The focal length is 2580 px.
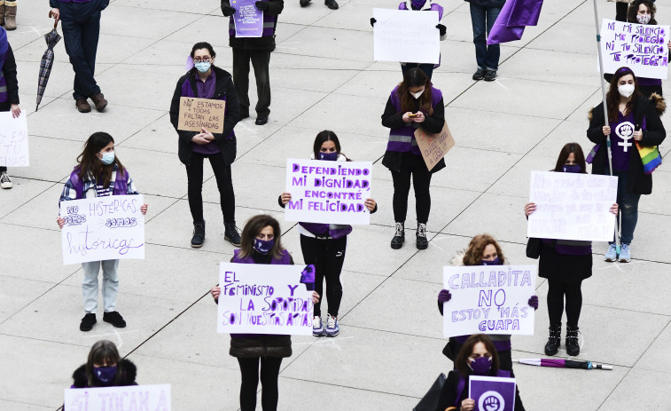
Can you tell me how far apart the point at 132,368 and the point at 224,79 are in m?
7.77

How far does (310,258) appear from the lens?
1948cm

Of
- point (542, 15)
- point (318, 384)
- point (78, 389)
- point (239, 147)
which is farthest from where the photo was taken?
point (542, 15)

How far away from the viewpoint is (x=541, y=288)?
21.5 meters

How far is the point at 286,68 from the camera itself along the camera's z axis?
3169cm

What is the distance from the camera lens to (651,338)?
20.0m

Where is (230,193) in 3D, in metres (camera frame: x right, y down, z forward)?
(-0.93, -0.11, 22.81)

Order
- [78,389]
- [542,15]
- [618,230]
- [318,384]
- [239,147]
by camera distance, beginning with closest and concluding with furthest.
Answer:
[78,389], [318,384], [618,230], [239,147], [542,15]

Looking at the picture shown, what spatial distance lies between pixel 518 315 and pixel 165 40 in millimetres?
17027

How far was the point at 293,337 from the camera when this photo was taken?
20047 mm

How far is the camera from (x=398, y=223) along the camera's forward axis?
22.9 meters

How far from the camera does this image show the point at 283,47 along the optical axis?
108 feet

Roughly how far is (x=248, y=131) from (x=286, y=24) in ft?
22.4

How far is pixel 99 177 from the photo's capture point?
19.7 meters

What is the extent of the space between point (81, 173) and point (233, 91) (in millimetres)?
3364

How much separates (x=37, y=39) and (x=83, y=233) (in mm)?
13974

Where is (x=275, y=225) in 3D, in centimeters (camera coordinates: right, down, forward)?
(-38, 13, 1645)

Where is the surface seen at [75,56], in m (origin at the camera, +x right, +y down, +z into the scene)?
(-2.84, -1.63, 28.27)

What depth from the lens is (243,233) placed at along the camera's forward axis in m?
16.6

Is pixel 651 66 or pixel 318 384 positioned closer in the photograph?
pixel 318 384

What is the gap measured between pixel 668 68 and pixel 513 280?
15.5 meters

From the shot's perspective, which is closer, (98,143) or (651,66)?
(98,143)

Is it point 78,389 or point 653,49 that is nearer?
point 78,389
